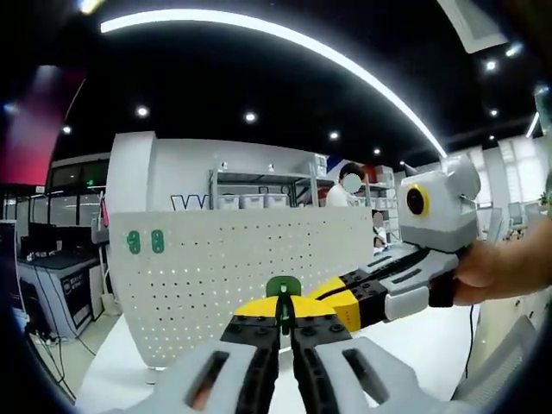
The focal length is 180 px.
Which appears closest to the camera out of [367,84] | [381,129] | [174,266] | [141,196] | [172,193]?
[174,266]

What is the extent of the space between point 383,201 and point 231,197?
3.45 metres

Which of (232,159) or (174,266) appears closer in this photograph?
(174,266)

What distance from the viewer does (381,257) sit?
0.490 ft

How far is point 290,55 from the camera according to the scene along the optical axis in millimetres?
1569

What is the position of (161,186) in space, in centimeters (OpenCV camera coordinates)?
(-178.4, -36.8, 230.4)

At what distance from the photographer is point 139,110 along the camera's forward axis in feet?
5.05

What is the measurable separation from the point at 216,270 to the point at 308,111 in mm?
3033

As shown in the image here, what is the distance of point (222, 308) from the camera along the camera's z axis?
12.80 inches

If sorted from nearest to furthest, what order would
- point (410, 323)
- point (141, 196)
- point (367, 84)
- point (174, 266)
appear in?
point (174, 266)
point (410, 323)
point (367, 84)
point (141, 196)

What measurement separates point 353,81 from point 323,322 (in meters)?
2.87

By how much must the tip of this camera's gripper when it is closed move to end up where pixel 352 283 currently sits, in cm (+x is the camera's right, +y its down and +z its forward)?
(5.7, 0.5, 0.0)

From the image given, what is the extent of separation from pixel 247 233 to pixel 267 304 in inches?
11.12

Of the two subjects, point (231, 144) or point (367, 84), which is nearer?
point (367, 84)

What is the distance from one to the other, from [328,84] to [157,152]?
9.090 ft

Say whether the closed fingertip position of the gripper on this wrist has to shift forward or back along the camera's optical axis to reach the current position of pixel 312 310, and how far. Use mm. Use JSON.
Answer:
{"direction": "back", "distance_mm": 42}

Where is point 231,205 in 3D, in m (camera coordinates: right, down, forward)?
(-0.619, -0.070, 2.247)

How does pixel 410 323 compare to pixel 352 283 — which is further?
pixel 410 323

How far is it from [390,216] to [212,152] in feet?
14.17

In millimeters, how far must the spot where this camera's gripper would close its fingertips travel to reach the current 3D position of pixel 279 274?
282

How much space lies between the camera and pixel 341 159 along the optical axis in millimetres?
4181

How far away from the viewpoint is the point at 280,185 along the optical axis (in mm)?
3192

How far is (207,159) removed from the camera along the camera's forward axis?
2.69 m

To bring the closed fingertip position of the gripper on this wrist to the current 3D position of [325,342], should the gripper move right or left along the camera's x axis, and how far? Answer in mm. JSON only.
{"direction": "right", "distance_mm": 20}

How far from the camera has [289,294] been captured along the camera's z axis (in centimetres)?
11.5

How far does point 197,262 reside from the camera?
1.037 feet

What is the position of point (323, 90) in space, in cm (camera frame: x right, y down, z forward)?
(63.3, -177.4, 219.4)
